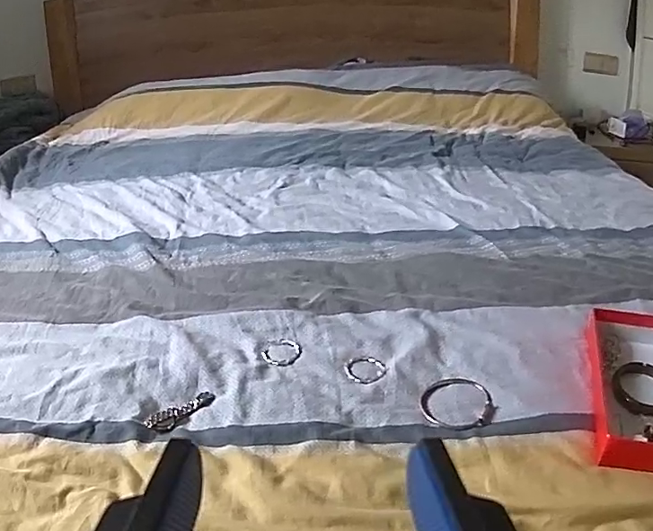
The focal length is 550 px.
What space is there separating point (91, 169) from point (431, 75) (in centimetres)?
111.5

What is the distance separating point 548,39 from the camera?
1.988 meters

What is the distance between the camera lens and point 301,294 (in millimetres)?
685

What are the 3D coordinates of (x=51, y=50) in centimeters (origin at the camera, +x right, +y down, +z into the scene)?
(-105.0, -85.2, 183.6)

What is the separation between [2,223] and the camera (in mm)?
956

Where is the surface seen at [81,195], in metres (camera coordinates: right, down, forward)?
(-0.508, -0.153, 1.066)

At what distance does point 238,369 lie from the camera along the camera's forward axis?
0.548 m

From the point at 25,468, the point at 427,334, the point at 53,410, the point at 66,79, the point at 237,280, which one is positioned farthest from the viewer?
the point at 66,79

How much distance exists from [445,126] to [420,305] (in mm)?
1026

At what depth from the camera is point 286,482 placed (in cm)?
41.6

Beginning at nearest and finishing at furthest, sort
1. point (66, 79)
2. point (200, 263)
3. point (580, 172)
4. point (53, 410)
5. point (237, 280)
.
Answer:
point (53, 410), point (237, 280), point (200, 263), point (580, 172), point (66, 79)

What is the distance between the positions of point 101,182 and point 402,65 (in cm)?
115.1

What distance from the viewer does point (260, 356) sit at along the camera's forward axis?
0.571 m

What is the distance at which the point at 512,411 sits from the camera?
1.608ft

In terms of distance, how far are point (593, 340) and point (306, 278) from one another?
37.0cm

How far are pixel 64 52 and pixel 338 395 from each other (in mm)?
1929

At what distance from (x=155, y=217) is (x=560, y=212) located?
0.731 metres

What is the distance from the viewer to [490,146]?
1.388m

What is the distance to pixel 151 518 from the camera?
8.5 centimetres

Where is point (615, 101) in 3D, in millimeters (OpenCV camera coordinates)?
(1265, -733, 2110)

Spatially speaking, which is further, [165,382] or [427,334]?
[427,334]

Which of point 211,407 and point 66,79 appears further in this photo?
point 66,79

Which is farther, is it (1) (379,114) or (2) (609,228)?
(1) (379,114)
